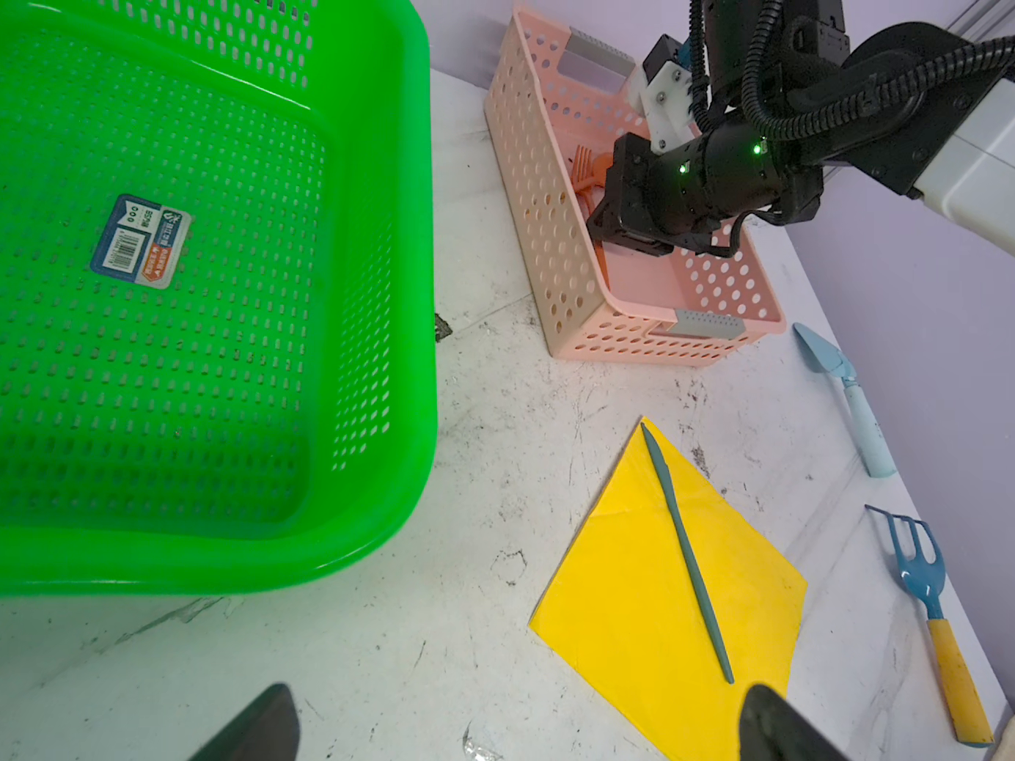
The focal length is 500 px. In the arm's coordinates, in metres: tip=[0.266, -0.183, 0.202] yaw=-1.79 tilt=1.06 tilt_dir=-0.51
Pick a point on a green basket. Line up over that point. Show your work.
Green basket: pixel (89, 432)
Going straight down, the gripper lands at: (342, 735)
Gap right in the picture ≈ -0.135 m
Gap up in the picture ≈ 0.115 m
Picture right, in the arm's axes = (cos(yaw), sin(yaw)) = (cos(-1.79), sin(-1.79)) = (-0.217, -0.976)
Picture up, in the arm's axes = (-sin(yaw), cos(yaw)) = (0.976, -0.217)
Move = gap right × picture right + gap up × picture up = -0.135 × (-0.217, -0.976) + 0.115 × (0.976, -0.217) = (0.142, 0.107) m
Target = tip + move = (0.266, -0.183) + (0.142, 0.107) = (0.408, -0.076) m
Distance to move = √(0.142² + 0.107²) = 0.178 m
Lined up already (within 0.02 m)? 0.178 ≥ 0.02, so no
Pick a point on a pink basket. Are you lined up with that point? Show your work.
Pink basket: pixel (603, 322)
Going straight down, the gripper lands at: (342, 735)
Gap right in the picture ≈ 0.126 m
Gap up in the picture ≈ 0.235 m
Picture right, in the arm's axes = (cos(yaw), sin(yaw)) = (cos(-1.79), sin(-1.79)) = (-0.217, -0.976)
Picture up, in the arm's axes = (-sin(yaw), cos(yaw)) = (0.976, -0.217)
Move = gap right × picture right + gap up × picture up = 0.126 × (-0.217, -0.976) + 0.235 × (0.976, -0.217) = (0.202, -0.174) m
Target = tip + move = (0.266, -0.183) + (0.202, -0.174) = (0.468, -0.357) m
Distance to move = √(0.202² + (-0.174)²) = 0.267 m
Lined up (within 0.02 m)? 0.267 ≥ 0.02, so no
